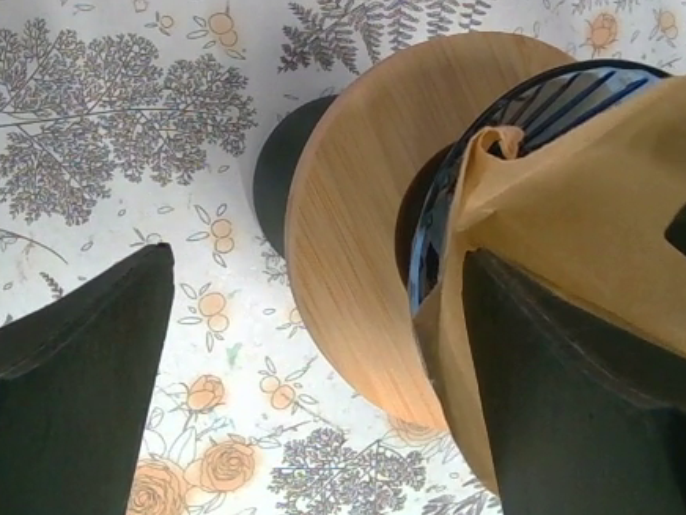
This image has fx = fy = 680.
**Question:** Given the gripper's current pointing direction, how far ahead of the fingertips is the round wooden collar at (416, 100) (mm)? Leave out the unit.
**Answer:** 57

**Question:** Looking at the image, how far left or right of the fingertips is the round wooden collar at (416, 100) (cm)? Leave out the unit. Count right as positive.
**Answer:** 2.6

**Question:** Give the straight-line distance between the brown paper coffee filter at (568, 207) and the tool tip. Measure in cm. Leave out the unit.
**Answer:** 5.3

